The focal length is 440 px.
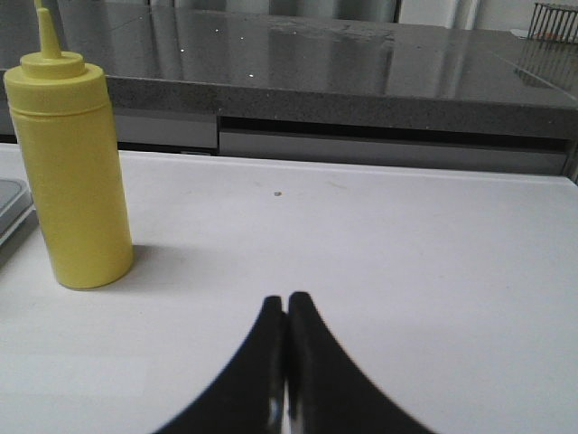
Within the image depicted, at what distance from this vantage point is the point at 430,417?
0.274 meters

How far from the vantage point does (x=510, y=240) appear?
44.7 centimetres

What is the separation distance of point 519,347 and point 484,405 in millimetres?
66

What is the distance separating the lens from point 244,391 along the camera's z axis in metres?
0.072

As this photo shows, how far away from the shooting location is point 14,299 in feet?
1.110

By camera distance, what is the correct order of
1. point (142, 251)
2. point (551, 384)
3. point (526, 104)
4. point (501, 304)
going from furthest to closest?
point (526, 104) > point (142, 251) > point (501, 304) > point (551, 384)

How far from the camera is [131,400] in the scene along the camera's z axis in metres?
0.273

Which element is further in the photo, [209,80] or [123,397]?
[209,80]

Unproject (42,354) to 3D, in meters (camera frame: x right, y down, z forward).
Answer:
(-0.161, 0.098, 0.297)

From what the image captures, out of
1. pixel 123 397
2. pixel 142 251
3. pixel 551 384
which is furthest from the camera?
pixel 142 251

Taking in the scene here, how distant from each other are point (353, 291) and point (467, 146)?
1.037 ft

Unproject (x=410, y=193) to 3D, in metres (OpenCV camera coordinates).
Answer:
(0.146, -0.016, 0.525)

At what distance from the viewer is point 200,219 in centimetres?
45.1

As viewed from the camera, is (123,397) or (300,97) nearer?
(123,397)

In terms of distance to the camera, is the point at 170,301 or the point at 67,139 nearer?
the point at 67,139

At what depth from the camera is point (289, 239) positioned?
0.430m

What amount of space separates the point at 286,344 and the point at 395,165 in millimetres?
529

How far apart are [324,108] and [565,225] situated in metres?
0.293

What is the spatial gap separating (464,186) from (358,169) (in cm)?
12.9

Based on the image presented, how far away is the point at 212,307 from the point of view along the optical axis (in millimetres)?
345

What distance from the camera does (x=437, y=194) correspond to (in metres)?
0.524

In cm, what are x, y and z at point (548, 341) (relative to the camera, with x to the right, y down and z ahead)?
(19.5, 10.0, 33.4)

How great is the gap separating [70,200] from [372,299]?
0.239m
